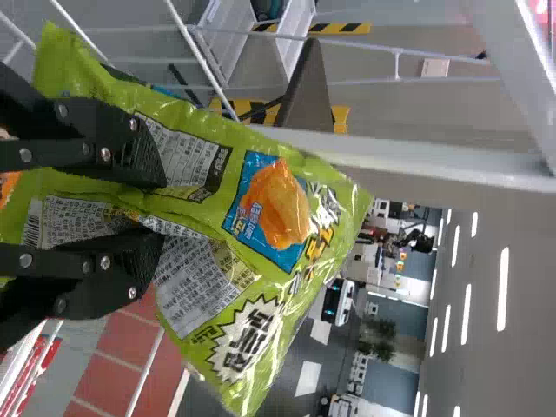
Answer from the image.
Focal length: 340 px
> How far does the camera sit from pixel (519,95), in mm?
It's roughly 144 millimetres from the lens.
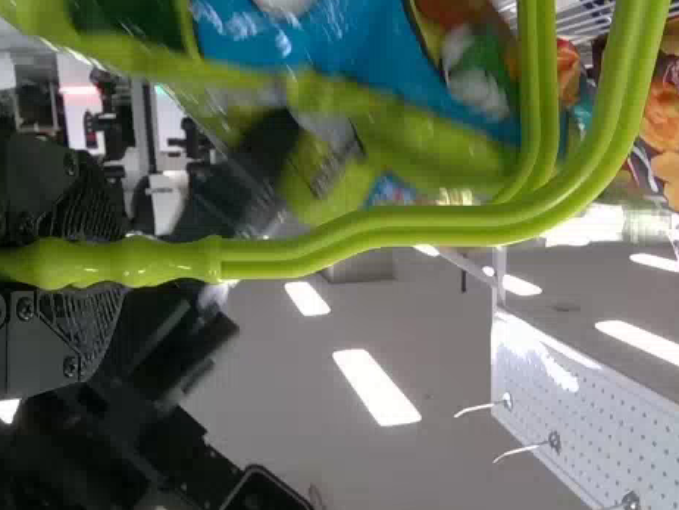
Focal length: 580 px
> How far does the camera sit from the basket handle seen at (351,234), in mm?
It's roughly 141 millimetres from the lens.
